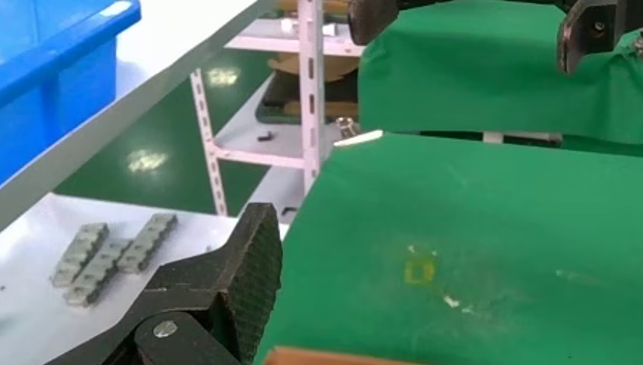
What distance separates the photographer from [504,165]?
33.02 inches

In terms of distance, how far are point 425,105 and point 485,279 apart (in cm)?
81.6

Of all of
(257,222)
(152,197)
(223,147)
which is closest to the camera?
(257,222)

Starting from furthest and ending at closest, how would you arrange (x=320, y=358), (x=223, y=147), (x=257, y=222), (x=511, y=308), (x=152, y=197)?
1. (x=152, y=197)
2. (x=223, y=147)
3. (x=511, y=308)
4. (x=320, y=358)
5. (x=257, y=222)

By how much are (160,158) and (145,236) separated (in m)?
1.493

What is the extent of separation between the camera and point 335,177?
835 mm

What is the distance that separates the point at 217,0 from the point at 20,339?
1.601ft

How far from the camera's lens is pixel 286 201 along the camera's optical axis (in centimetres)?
196.4

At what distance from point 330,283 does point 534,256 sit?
0.230 meters

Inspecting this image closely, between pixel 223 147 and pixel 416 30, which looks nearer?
pixel 416 30

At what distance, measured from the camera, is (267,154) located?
176.8 cm

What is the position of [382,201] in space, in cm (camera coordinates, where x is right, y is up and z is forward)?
(7.8, -2.4, 78.3)

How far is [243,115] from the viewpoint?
6.445 feet

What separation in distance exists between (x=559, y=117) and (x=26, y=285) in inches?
41.95

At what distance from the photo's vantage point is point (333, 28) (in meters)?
1.568

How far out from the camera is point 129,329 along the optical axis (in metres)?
0.114

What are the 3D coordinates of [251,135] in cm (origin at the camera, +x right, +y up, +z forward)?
(-19.1, 13.5, 186.4)

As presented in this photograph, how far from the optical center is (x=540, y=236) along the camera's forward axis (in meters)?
0.707

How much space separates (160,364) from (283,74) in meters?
2.099

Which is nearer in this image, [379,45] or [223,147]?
[379,45]

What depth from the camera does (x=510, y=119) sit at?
138.9cm

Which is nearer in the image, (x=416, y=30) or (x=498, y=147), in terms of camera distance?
(x=498, y=147)

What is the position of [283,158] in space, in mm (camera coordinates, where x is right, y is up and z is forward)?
(-96, 65, 1750)
